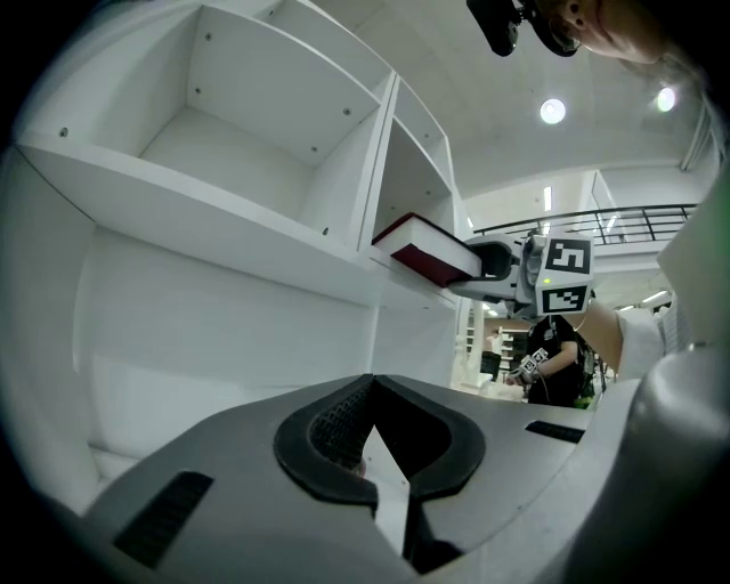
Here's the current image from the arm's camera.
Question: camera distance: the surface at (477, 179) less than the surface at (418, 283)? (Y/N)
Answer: N

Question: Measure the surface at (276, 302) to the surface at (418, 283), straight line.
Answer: 27.5 cm

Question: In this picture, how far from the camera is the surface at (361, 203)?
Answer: 17.8 cm

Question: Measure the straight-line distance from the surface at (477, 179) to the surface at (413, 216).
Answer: 508.0 cm

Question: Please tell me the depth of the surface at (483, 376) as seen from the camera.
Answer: 119.4 cm

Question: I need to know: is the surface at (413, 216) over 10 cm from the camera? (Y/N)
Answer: Y

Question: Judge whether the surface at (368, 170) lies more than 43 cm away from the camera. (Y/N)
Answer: N

